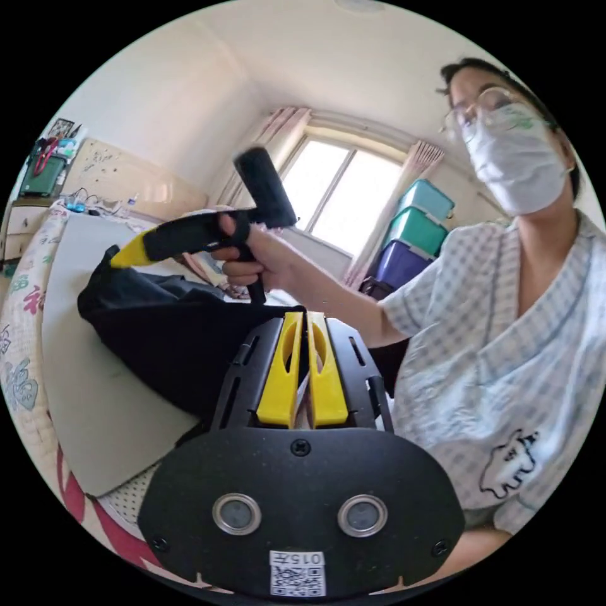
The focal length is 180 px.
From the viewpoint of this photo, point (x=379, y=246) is 1.50 m away.
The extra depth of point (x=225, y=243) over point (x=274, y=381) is 0.10 m.
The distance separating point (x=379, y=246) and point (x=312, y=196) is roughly 1.16 m.
